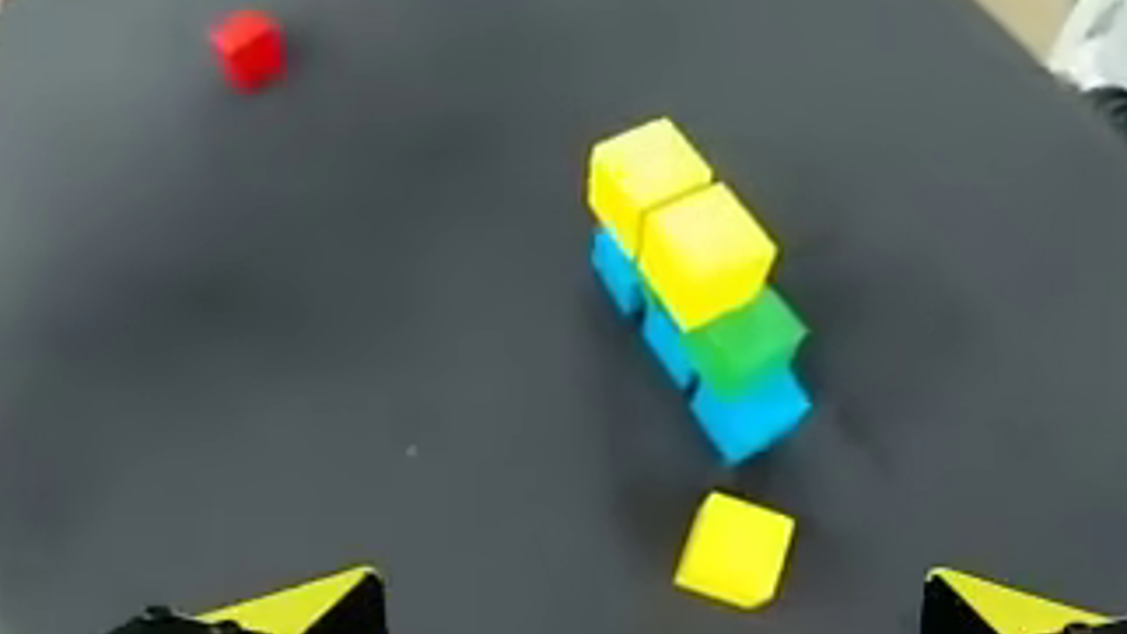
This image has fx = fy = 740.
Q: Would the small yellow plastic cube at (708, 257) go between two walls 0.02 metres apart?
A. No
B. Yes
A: A. No
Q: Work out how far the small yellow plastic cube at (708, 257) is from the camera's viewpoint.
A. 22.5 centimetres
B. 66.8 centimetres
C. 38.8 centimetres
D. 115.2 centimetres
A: A. 22.5 centimetres
